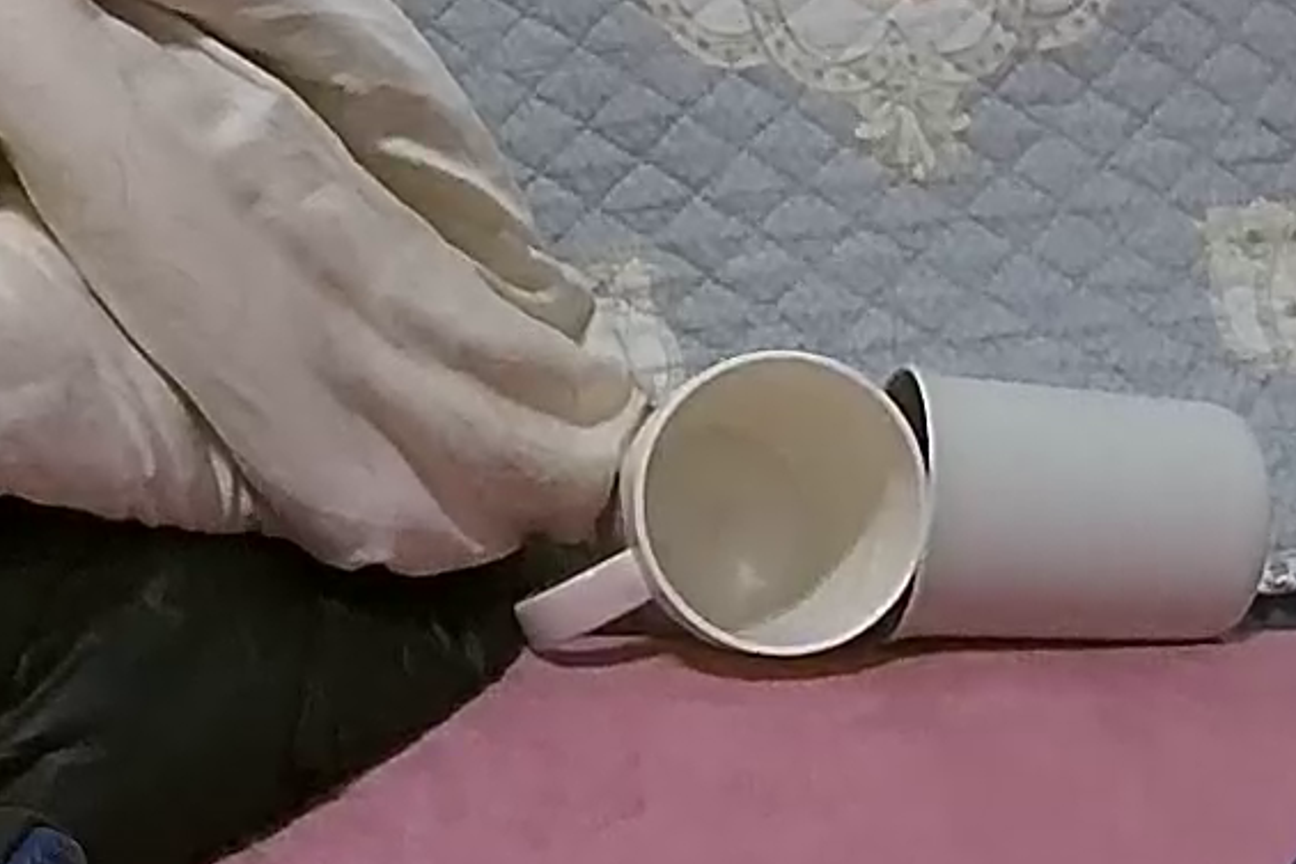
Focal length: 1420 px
Spin the picture a full turn in its own plane. Which side of the cream mug is the white cup on then, right or left? Answer: Right.
If a divider were set up midway between the cream mug and the white cup, which compartment would the cream mug end up in, from the camera's view: right or left? Answer: Left.
